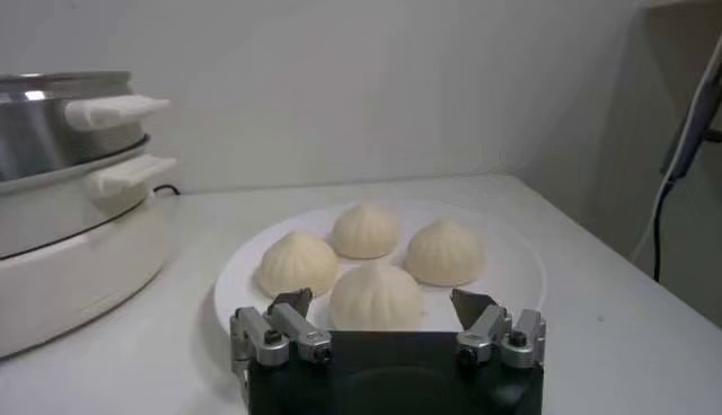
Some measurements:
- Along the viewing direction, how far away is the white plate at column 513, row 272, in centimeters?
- 35.8cm
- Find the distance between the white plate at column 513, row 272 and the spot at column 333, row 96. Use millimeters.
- 433mm
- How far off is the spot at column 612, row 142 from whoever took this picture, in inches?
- 27.4in
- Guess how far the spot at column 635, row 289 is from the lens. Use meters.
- 0.360m
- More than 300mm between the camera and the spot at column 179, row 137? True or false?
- true
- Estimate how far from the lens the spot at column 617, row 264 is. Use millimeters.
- 403mm
